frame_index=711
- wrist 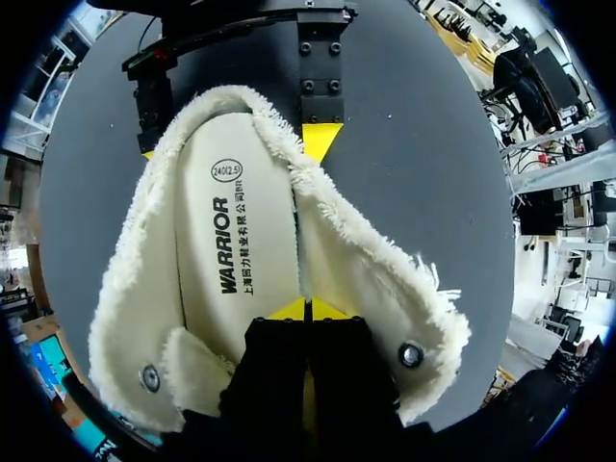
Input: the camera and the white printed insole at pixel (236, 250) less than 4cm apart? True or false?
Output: False
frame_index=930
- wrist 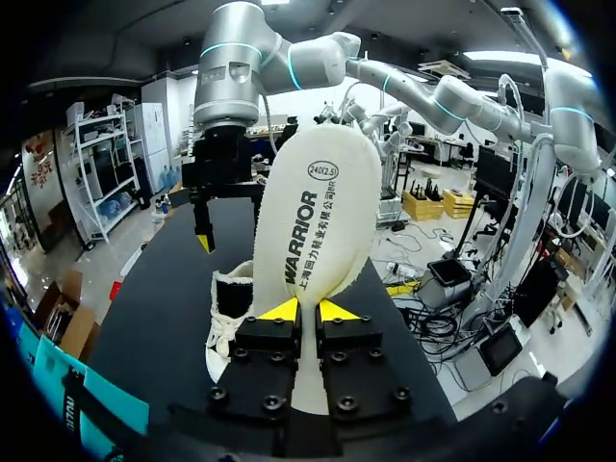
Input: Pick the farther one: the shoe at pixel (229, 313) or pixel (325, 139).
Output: shoe at pixel (229, 313)
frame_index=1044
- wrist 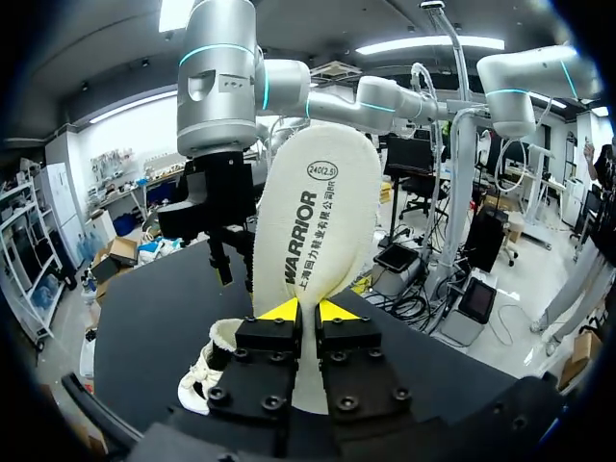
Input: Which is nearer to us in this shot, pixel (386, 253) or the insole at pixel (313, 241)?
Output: insole at pixel (313, 241)
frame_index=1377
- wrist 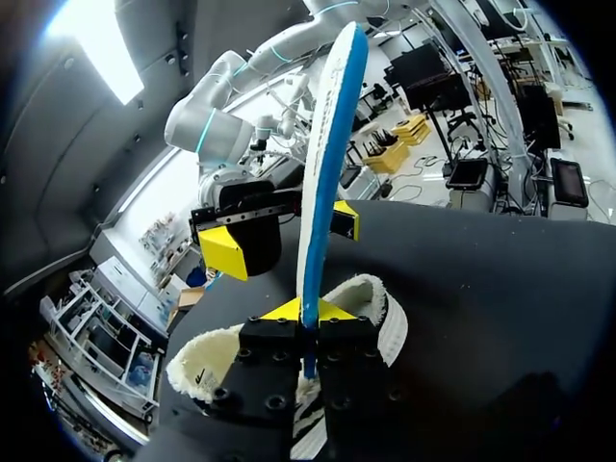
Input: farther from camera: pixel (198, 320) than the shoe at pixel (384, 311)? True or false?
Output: True
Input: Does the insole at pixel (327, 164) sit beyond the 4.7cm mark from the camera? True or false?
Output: True
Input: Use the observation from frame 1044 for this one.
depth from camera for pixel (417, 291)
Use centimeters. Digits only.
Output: 111.8
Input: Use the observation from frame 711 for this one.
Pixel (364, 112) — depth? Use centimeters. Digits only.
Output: 13.0
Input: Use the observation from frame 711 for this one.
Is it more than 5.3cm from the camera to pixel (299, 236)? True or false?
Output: True
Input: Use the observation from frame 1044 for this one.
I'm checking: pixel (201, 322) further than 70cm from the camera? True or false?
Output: False
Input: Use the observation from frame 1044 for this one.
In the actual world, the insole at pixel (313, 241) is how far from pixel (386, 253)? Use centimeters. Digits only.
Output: 120.3
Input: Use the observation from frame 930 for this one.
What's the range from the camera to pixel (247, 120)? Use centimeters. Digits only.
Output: 24.5
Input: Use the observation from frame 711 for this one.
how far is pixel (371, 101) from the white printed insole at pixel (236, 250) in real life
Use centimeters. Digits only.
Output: 14.1
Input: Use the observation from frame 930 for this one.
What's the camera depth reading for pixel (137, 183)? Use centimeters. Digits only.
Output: 256.4
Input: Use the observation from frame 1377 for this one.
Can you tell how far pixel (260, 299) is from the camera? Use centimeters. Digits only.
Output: 34.2
